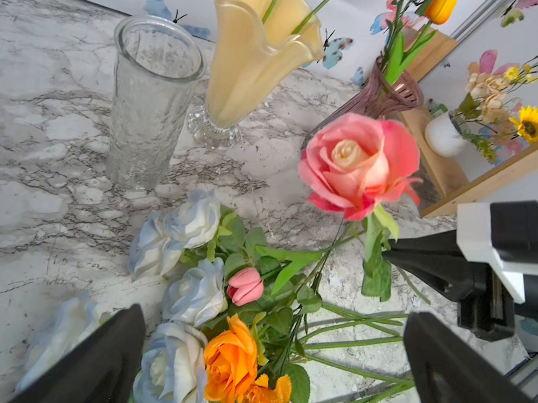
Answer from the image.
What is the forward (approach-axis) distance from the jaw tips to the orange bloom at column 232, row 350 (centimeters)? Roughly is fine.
10
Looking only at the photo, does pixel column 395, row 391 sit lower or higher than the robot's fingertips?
Lower.
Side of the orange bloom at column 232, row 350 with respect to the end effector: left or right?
left
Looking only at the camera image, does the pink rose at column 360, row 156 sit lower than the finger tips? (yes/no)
No.
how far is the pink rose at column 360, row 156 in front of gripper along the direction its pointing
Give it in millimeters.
93
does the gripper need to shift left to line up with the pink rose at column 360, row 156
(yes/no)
No.
